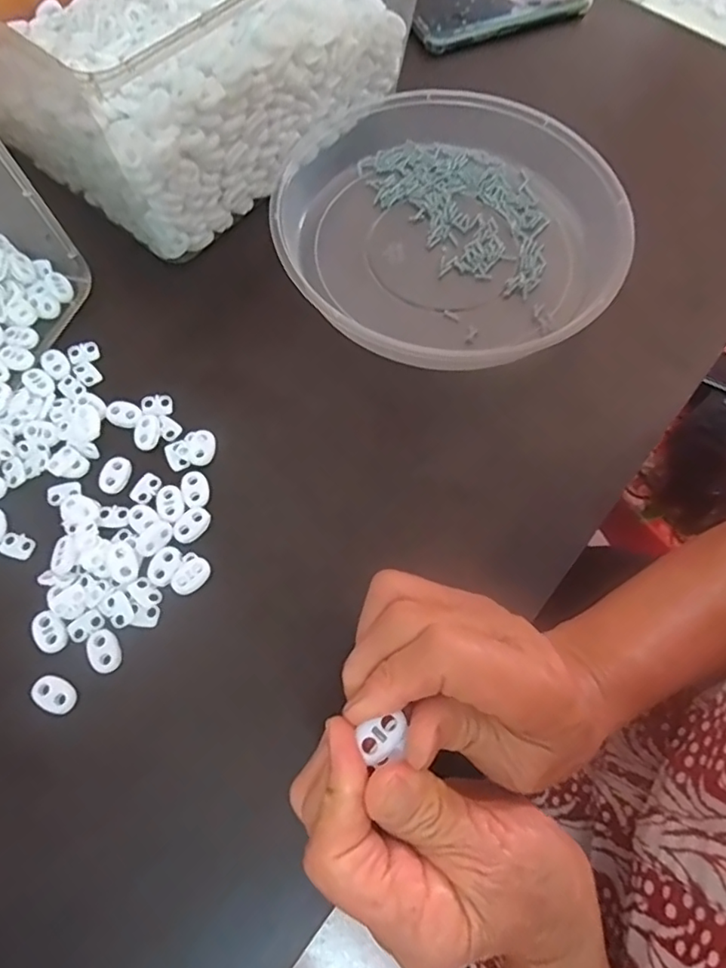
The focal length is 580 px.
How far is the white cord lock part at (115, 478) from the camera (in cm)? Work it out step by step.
Endpoints: (115, 457), (115, 494)
Real size ≈ 2.2 cm
Apparent size = 494 - 457 = 37 px
Distance from the camera = focal length * real size / apparent size = 580 * 2.2 / 37 = 34.5 cm
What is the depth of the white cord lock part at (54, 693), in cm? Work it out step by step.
Endpoints: (30, 694), (77, 694)
Real size ≈ 2.4 cm
Apparent size = 77 - 30 = 47 px
Distance from the camera = focal length * real size / apparent size = 580 * 2.4 / 47 = 29.6 cm
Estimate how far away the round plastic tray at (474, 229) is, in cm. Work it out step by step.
Endpoints: (268, 223), (635, 223)
Real size ≈ 25.7 cm
Apparent size = 635 - 268 = 367 px
Distance from the camera = focal length * real size / apparent size = 580 * 25.7 / 367 = 40.6 cm
